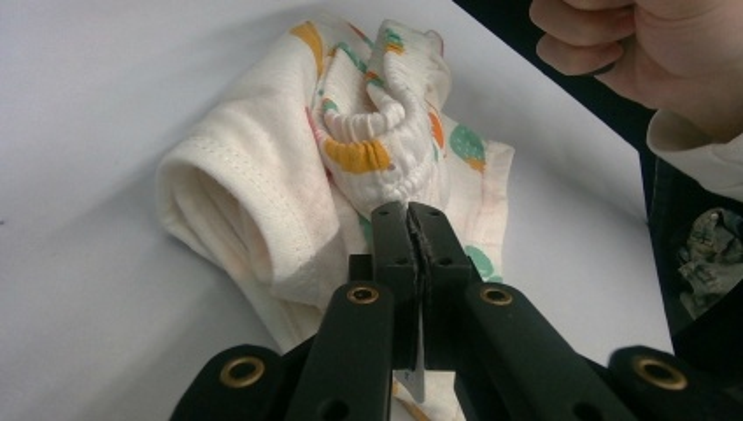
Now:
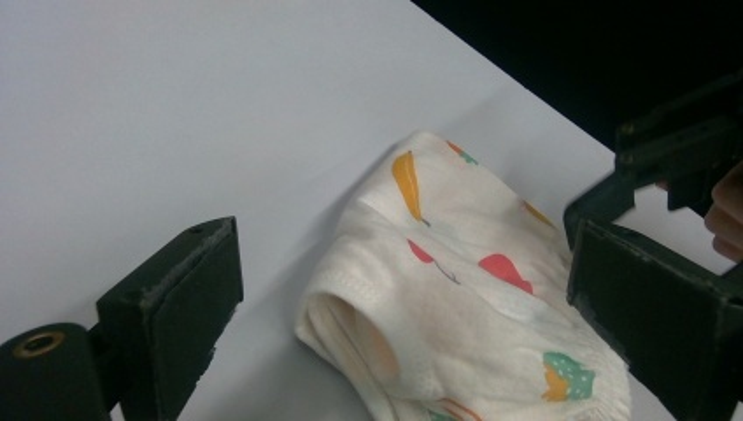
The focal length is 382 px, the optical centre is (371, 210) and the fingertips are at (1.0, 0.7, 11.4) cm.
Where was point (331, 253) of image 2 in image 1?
[203, 121]
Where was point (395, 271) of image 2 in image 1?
[283, 143]
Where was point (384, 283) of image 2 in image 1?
[268, 158]
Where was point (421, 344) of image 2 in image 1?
[305, 234]
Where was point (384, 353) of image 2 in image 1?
[260, 245]
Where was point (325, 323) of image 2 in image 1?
[201, 213]
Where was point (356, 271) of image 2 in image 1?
[232, 141]
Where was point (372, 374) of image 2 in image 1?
[254, 271]
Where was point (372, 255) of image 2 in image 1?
[256, 123]
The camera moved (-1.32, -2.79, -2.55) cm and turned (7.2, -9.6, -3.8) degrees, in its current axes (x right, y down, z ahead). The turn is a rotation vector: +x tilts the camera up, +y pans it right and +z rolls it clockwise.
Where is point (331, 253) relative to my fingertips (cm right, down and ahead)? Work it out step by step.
In image 1: (203, 121)
Lens distortion: small
Corrected for the turn = (203, 121) rotated by (-7.2, 9.6, 3.8) degrees = (282, 166)
Disparity in y = 166 - 253 = -87 px
Pixels from centre = 166 - 210 = -44 px
Depth = (focal length · move down - pixels from centre · move ahead) / disparity = (382 · (-2.79) - (-44) · (-2.55)) / (-87) = (-1065.78 - 112.2) / (-87) = -1177.98 / (-87) = 13.5 cm
Right of the camera = (x - centre x) · depth / focal length = (331 - 371) · 13.5 / 382 = -1.4 cm
Down from the camera = (y - centre y) · depth / focal length = (253 - 210) · 13.5 / 382 = 1.5 cm
From the fingertips = (right, down, depth) - fingertips = (-1.4, 1.5, 13.5) - (1.0, 0.7, 11.4) = (-2.4, 0.8, 2.1) cm
Between the fingers? no
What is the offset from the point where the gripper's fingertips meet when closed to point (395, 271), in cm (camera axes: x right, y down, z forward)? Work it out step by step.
In image 1: (283, 143)
Lens distortion: small
Corrected for the turn = (283, 143) rotated by (-7.2, 9.6, 3.8) degrees = (352, 189)
Disparity in y = 189 - 271 = -82 px
Pixels from centre = 189 - 210 = -21 px
Depth = (focal length · move down - pixels from centre · move ahead) / disparity = (382 · (-2.79) - (-21) · (-2.55)) / (-82) = (-1065.78 - 53.55) / (-82) = -1119.33 / (-82) = 13.7 cm
Right of the camera = (x - centre x) · depth / focal length = (395 - 371) · 13.7 / 382 = 0.9 cm
Down from the camera = (y - centre y) · depth / focal length = (271 - 210) · 13.7 / 382 = 2.2 cm
From the fingertips = (right, down, depth) - fingertips = (0.9, 2.2, 13.7) - (1.0, 0.7, 11.4) = (-0.1, 1.5, 2.3) cm
Between the fingers? no
